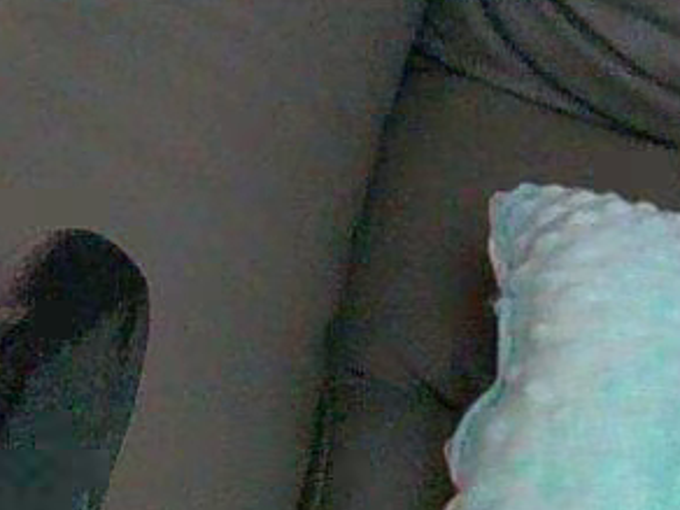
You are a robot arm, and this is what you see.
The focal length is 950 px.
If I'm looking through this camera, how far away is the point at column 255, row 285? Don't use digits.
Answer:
Twelve inches.
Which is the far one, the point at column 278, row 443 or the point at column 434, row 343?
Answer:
The point at column 434, row 343.
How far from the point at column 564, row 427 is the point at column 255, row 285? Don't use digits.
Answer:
Four inches.
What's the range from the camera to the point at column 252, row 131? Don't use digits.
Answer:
Fourteen inches.
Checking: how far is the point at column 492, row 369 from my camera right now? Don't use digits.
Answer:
Seventeen inches.
